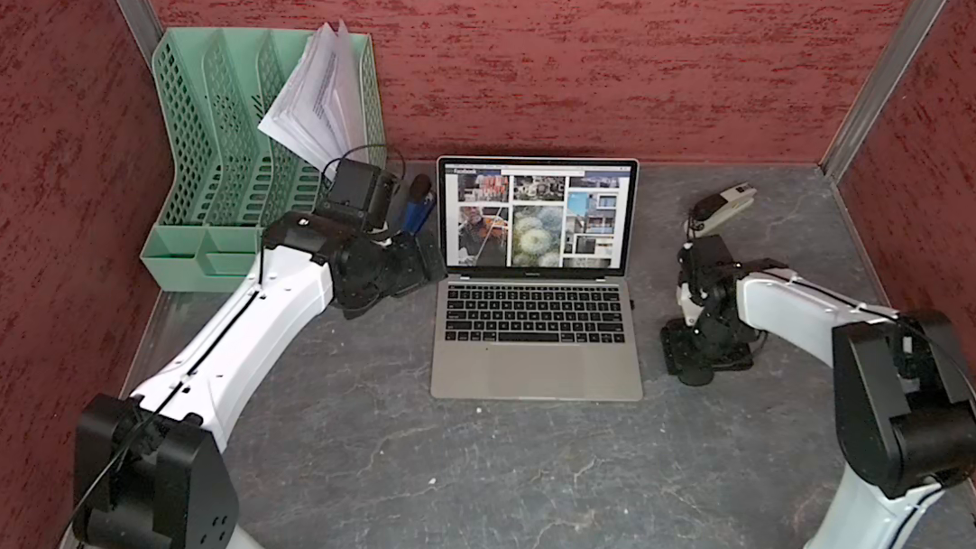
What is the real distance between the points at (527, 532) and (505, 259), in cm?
40.0
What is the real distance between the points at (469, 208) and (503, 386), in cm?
27.1
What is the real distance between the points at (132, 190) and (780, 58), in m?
1.066
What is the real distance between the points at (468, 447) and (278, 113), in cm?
53.3
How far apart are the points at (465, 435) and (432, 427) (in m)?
0.048
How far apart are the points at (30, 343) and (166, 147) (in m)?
0.387
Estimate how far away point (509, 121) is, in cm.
119.4
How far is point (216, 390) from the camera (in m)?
0.464
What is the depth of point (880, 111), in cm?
113.2
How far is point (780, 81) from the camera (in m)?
1.129
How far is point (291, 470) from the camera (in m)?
0.873
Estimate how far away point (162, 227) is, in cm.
103.4
